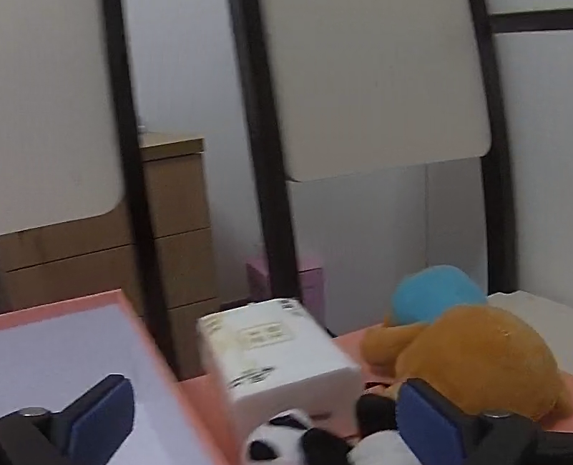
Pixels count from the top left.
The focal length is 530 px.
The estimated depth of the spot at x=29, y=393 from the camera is 16.7 inches.
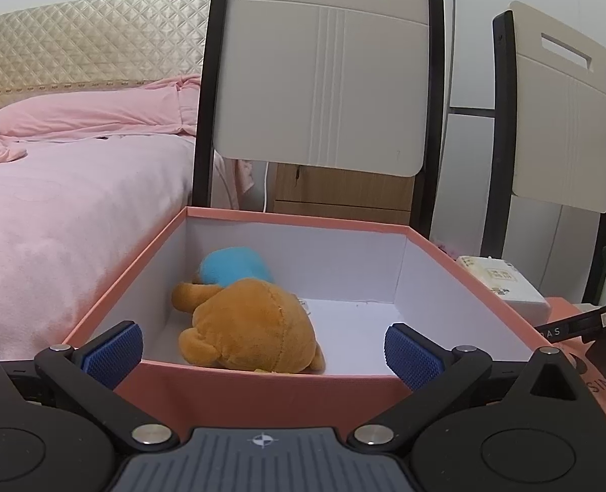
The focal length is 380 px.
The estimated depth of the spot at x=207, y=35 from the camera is 17.3 inches.
